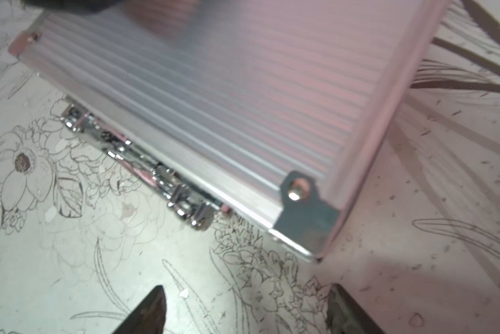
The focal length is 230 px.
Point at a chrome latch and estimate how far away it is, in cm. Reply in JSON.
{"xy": [194, 206], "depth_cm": 12.8}
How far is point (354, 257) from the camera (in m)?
0.120
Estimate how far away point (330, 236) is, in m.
0.064
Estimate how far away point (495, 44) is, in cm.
13.6
